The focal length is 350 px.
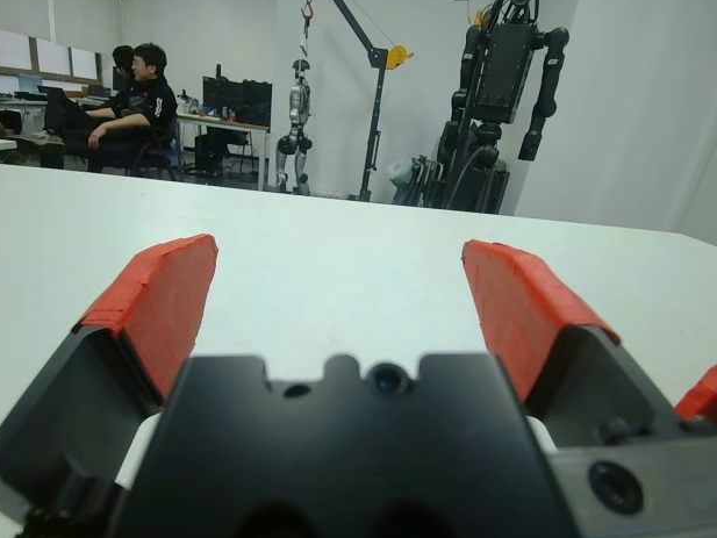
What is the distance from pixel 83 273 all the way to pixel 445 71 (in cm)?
280.8

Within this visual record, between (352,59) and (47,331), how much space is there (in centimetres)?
271.0

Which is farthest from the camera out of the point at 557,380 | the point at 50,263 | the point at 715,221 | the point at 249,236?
the point at 715,221

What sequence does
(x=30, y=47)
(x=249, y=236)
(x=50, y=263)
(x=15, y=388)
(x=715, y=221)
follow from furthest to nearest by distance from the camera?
(x=30, y=47) > (x=715, y=221) > (x=249, y=236) > (x=50, y=263) > (x=15, y=388)

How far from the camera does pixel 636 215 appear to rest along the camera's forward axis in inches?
87.23

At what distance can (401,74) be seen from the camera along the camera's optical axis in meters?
2.562

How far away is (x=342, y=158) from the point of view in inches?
105.78

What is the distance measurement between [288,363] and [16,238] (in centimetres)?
30.3

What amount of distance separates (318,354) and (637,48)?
8.555 ft

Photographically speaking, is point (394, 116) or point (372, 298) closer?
point (372, 298)

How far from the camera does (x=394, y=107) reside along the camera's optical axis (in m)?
2.627

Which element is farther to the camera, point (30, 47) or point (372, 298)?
point (30, 47)

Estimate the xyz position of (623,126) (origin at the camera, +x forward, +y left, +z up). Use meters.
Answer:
(2.060, -1.505, 0.812)

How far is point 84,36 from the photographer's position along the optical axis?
3572mm

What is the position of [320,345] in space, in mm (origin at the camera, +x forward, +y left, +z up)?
(236, 26, -52)

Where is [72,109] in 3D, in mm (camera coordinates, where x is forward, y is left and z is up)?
(2122, 1803, 1006)

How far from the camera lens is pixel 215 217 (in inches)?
18.99

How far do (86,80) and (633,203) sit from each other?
5238 mm

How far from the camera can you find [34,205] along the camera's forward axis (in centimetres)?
40.0

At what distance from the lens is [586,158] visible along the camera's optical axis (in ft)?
6.971

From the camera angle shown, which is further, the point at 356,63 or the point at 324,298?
the point at 356,63

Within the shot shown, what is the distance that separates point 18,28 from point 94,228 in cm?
459.2

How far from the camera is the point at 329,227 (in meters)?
0.545
